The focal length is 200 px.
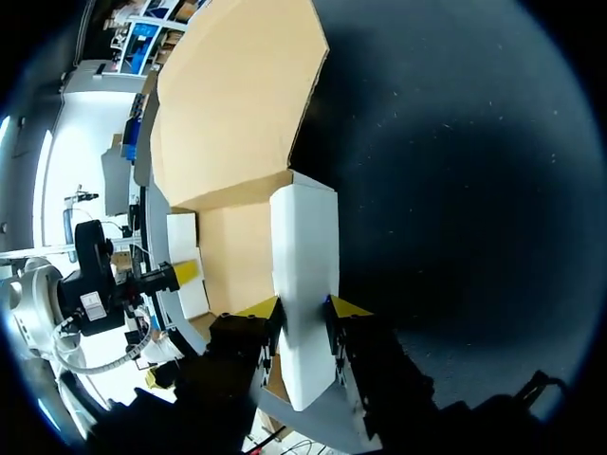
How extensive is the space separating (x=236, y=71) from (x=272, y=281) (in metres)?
0.14

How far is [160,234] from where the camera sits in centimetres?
40.0

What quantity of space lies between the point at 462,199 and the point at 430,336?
7.1 cm

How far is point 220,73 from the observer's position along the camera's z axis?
9.1 cm

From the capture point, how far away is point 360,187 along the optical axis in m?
0.10

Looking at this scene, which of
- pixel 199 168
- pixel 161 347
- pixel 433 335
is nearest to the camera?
pixel 433 335

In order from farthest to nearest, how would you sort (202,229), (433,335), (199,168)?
(202,229)
(199,168)
(433,335)

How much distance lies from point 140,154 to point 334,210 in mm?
1830

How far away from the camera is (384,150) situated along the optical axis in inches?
3.54

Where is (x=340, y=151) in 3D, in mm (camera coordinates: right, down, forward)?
(19, -43, 105)

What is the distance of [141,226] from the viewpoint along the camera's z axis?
943 millimetres

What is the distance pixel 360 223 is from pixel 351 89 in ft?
0.26

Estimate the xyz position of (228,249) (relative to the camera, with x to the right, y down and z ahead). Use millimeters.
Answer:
(-75, 21, 181)

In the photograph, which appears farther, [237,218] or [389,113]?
[237,218]

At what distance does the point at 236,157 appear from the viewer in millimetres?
100

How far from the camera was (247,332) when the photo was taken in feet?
0.23

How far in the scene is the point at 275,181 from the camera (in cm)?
10.0

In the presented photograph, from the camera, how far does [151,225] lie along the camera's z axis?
501 mm

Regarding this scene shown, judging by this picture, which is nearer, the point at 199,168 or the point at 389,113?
the point at 389,113

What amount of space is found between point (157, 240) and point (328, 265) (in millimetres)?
524

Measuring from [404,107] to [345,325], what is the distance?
0.11m

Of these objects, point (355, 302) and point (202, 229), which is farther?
point (202, 229)

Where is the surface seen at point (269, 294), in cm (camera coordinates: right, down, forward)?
(-2.8, 5.2, 15.0)
